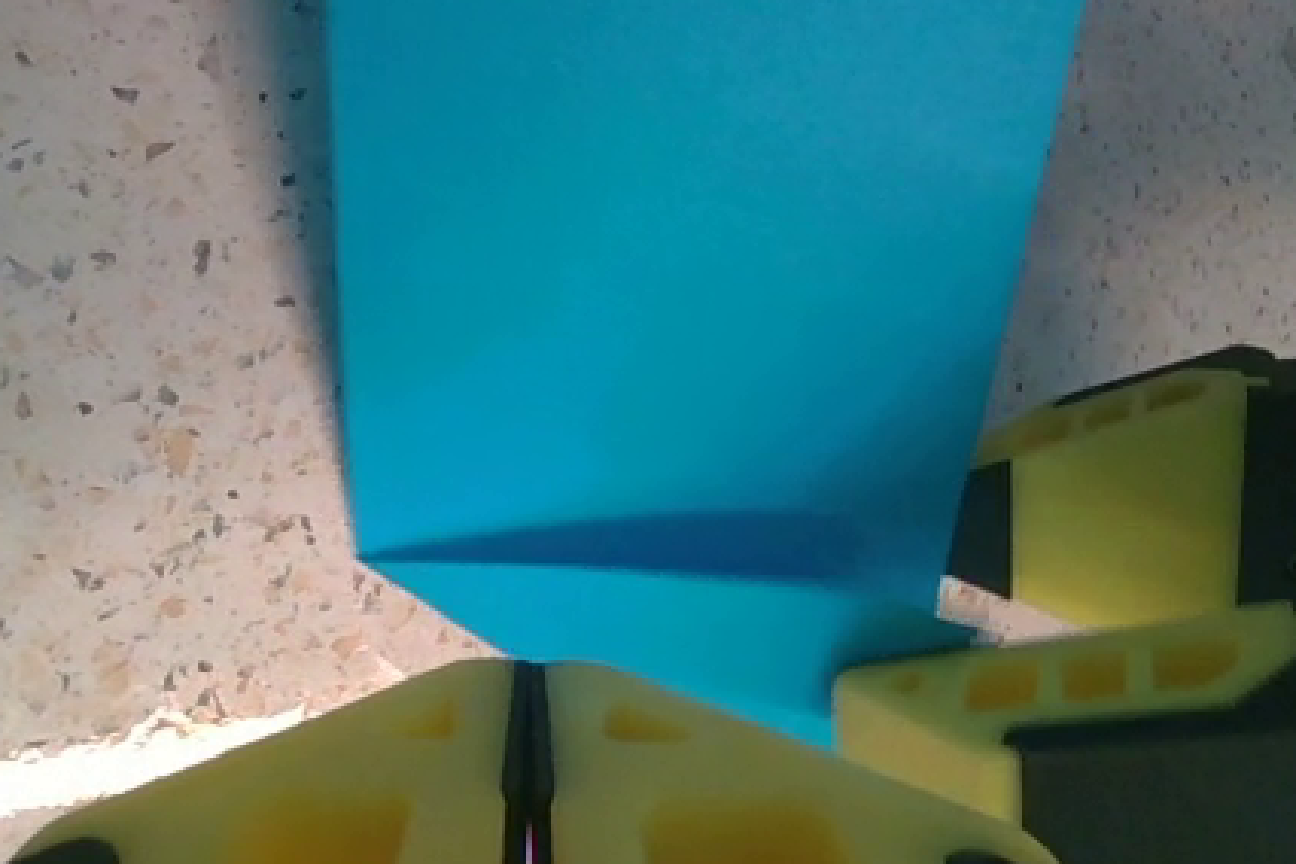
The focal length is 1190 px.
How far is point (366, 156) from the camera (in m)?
0.141
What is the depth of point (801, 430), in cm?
16.2
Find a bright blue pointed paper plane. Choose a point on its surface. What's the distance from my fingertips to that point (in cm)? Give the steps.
Where the fingertips would meet: at (530, 716), depth ≈ 9.3 cm
Bright blue pointed paper plane: at (701, 41), depth ≈ 13.8 cm
Forward = object depth − fingertip depth = 13.8 − 9.3 = 4.5 cm
Right of the fingertips ≈ 2.0 cm
Down from the fingertips ≈ -6.2 cm
Distance = √(forward² + right² + down²) = √(4.5² + 2.0² + (-6.2)²) = 7.9 cm
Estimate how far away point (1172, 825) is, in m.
0.132
